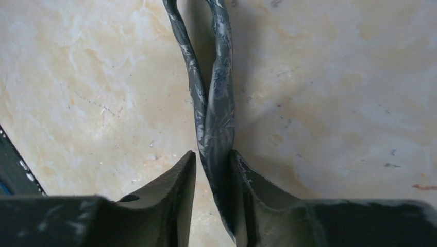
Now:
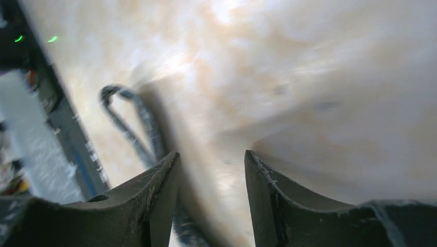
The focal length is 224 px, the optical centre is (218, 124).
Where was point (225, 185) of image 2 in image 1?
hidden
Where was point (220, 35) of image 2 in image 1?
out of view
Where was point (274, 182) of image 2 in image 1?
on the gripper
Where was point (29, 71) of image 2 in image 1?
out of view
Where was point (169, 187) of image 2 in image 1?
on the gripper
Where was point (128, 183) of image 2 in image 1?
on the gripper
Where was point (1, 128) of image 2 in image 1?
out of view
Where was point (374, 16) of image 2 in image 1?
out of view
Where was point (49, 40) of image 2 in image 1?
out of view
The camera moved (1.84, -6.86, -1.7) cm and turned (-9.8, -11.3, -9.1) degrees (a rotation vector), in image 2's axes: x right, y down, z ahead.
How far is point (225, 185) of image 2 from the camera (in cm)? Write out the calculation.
Same point in image 1: hidden, so can't triangulate
Depth by eye: about 17.1 cm
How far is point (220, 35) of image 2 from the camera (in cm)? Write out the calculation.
Same point in image 1: out of view, so can't triangulate
Depth by eye: about 13.5 cm
